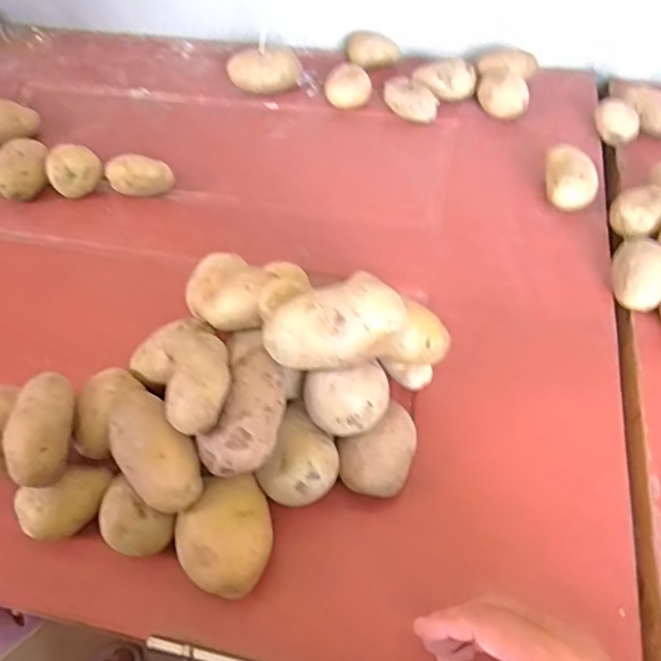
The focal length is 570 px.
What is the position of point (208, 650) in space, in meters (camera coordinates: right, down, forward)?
(-0.081, 0.213, 0.374)

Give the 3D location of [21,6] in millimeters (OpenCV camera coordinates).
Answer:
(-482, -505, 893)

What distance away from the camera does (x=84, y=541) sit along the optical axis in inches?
16.25

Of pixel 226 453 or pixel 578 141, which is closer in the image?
pixel 226 453

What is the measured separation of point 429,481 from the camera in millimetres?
451

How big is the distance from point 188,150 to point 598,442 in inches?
21.36

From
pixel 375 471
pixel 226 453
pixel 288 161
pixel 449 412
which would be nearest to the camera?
pixel 226 453

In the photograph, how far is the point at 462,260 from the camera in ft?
1.93

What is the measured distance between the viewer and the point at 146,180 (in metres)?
0.62

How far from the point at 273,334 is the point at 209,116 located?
1.506 feet

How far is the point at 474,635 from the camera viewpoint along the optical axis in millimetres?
305

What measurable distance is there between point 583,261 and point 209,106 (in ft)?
1.63

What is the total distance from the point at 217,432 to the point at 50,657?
56.0 cm

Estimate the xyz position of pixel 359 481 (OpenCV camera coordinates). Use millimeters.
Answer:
(21, 111, 421)

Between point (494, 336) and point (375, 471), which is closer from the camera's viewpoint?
point (375, 471)

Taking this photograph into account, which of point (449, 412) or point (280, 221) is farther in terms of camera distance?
point (280, 221)

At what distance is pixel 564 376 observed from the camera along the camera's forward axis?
50.6 centimetres

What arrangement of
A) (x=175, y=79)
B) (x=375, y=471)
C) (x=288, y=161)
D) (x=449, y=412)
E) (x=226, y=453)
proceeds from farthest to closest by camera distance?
(x=175, y=79) > (x=288, y=161) > (x=449, y=412) > (x=375, y=471) > (x=226, y=453)

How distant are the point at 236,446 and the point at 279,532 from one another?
0.282ft

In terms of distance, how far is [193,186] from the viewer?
655 millimetres

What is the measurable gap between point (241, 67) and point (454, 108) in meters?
0.28

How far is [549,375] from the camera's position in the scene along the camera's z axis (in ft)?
1.67

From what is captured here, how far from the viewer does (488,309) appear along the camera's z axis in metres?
0.55
